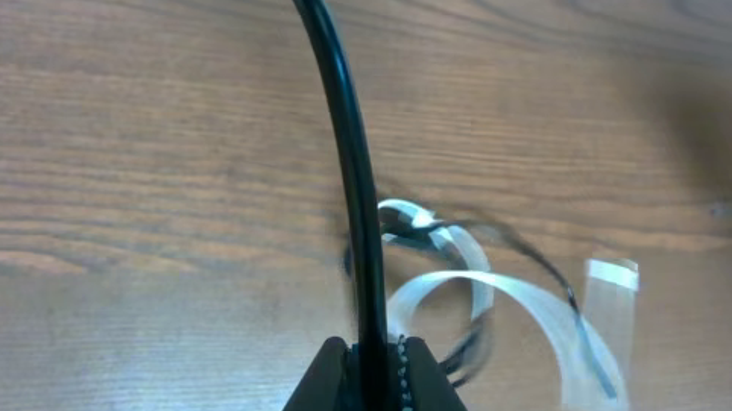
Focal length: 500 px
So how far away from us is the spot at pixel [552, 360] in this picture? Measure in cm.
42.2 centimeters
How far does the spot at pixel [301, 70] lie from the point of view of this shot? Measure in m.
0.393 meters
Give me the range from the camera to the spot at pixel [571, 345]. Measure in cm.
42.7 centimeters
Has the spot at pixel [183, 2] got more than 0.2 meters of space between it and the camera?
yes
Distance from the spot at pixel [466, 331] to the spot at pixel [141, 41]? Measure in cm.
33.9 centimeters
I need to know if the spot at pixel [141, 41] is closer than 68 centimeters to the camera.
yes
